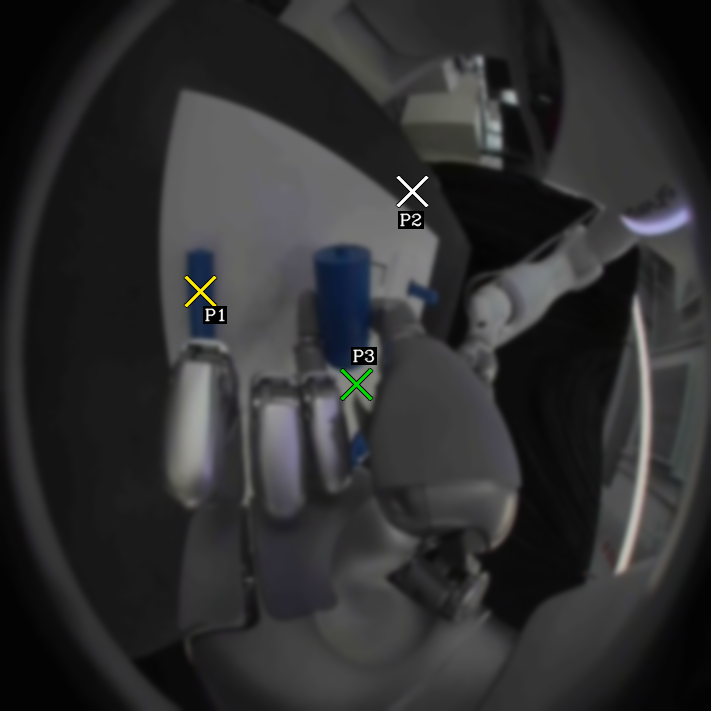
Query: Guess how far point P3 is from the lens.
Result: 26.5 centimeters
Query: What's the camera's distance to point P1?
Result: 8.3 centimeters
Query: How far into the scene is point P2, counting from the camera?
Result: 22.3 centimeters
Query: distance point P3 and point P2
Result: 22.2 centimeters
